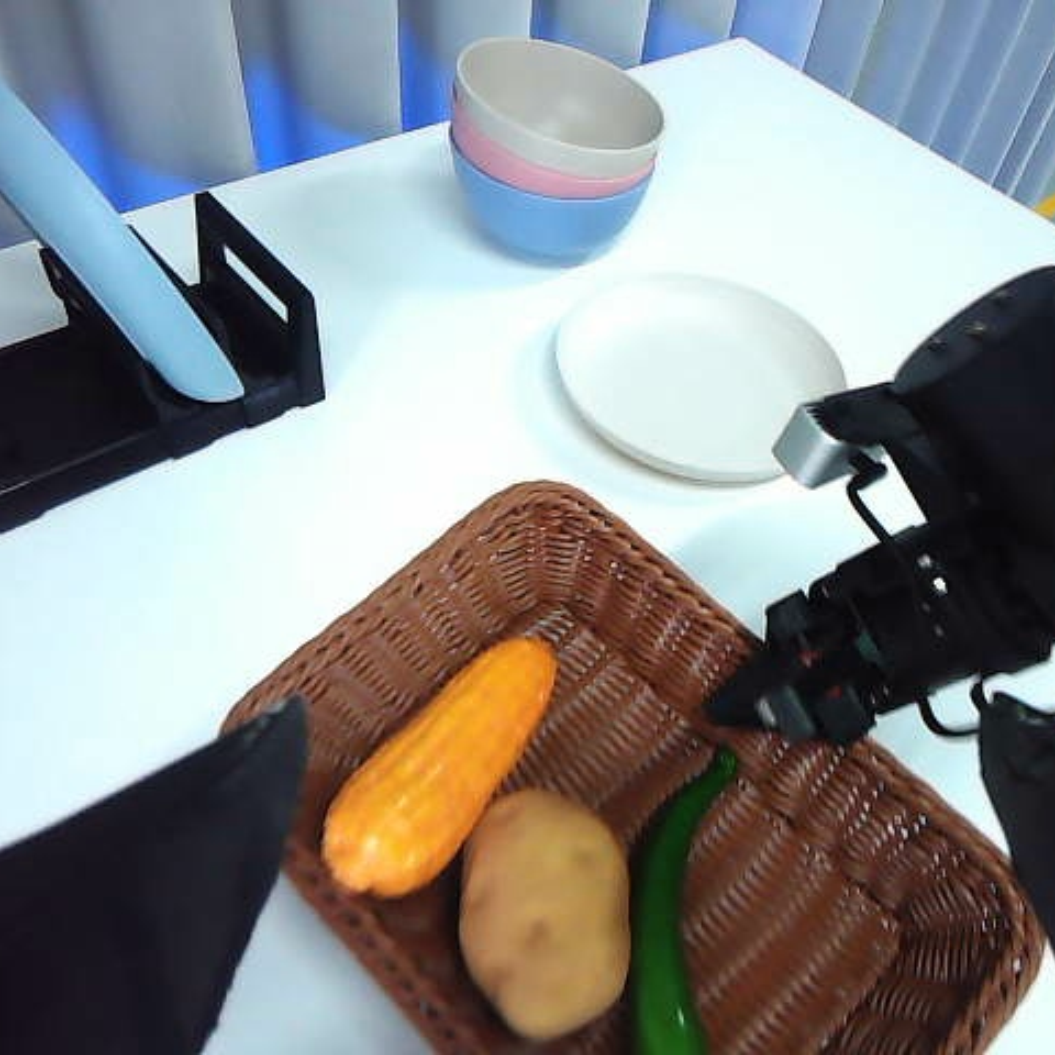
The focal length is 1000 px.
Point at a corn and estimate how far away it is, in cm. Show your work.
Location: (438, 759)
Endpoints: (400, 729), (489, 801)
Span in pixels = √((489 - 400)² + (801 - 729)²) = 114 px
Actual span ≈ 4.8 cm
Distance from the camera = focal length · actual span / span in pixels = 1000 · 4.8 / 114 = 42.1 cm
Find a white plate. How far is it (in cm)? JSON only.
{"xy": [695, 376], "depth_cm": 69.0}
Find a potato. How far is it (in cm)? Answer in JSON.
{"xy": [543, 913], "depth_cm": 37.3}
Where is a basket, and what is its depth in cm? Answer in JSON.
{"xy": [480, 552], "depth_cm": 47.4}
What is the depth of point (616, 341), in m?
0.697
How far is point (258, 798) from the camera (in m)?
0.114
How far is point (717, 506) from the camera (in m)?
0.623
